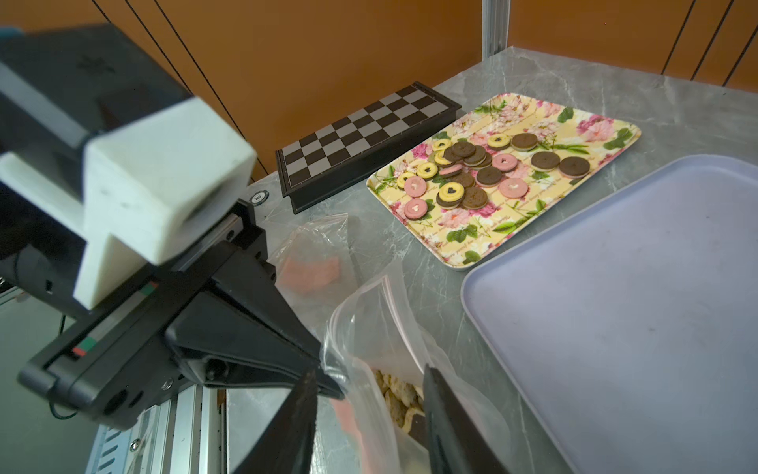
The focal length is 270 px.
How far away along the pointing direction is the floral tray seen at (462, 234) from the gripper fingertips? A rough figure will do.
0.22 m from the fingertips.
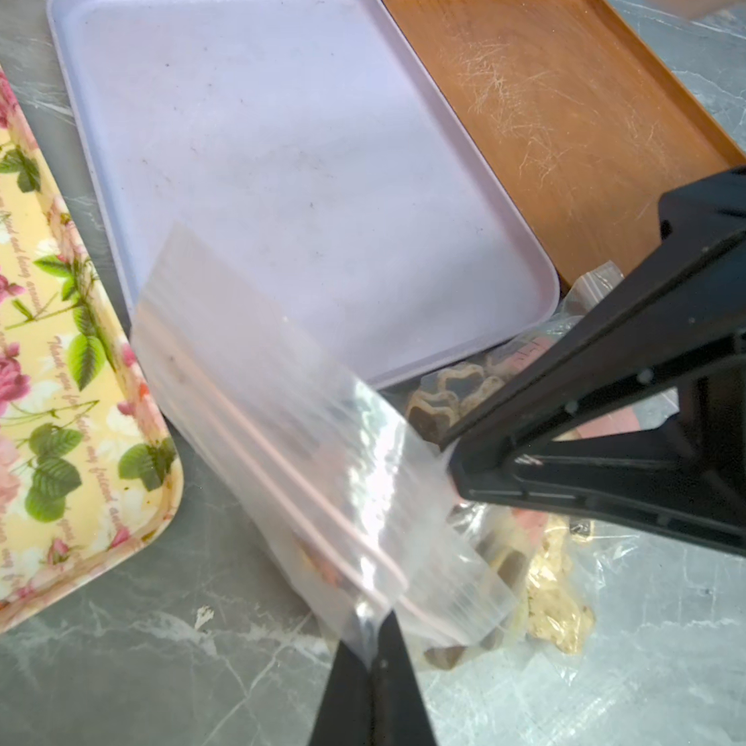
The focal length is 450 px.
How far away along the pointing direction is the brown tray seen at (591, 134) from the gripper fingertips? A rough figure will do.
0.32 m from the fingertips.
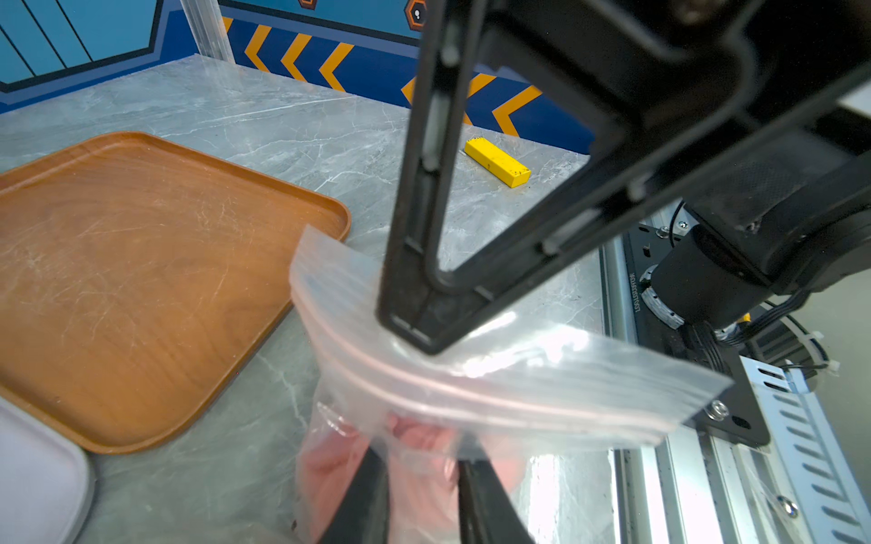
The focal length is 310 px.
How far away along the pointing direction is the yellow block seen at (491, 157) from the gripper fingertips? A rough figure will do.
0.33 m from the fingertips.
